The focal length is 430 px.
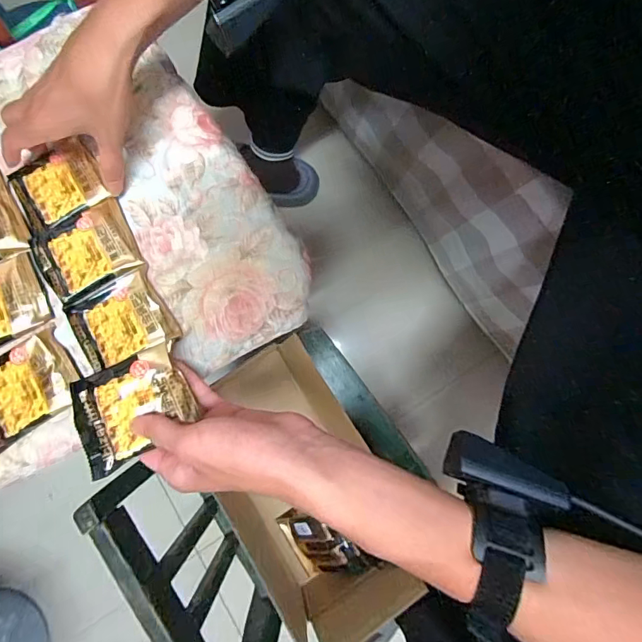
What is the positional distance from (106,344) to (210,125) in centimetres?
23.9

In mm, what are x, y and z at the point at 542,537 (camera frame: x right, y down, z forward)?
(123, 120, 282)

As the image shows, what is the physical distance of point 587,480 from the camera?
0.397 m

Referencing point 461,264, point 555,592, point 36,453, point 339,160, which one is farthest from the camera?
point 339,160

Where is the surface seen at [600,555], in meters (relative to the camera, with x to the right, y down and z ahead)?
(0.151, 0.126, 0.279)

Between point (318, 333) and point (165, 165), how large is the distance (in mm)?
329

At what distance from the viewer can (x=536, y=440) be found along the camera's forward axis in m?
0.430

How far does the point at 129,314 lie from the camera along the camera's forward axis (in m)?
0.369

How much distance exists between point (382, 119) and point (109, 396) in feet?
1.742

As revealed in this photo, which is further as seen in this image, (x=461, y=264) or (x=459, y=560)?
(x=461, y=264)

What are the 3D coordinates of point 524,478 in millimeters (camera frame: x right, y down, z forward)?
(130, 99, 317)

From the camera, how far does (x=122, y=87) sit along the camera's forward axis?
290 millimetres

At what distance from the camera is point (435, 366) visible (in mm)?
886

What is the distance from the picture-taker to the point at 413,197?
742 mm

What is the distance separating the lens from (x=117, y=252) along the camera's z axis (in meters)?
0.376

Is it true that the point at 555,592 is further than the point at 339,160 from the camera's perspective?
No

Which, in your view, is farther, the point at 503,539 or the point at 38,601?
the point at 38,601

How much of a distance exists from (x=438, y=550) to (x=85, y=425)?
255 mm

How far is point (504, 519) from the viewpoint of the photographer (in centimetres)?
28.9

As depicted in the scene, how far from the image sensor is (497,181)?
54.1cm

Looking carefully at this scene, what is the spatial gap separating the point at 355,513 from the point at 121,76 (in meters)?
0.336

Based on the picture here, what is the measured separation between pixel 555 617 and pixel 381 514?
3.69 inches

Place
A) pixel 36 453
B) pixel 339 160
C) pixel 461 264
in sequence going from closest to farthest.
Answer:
pixel 36 453 < pixel 461 264 < pixel 339 160
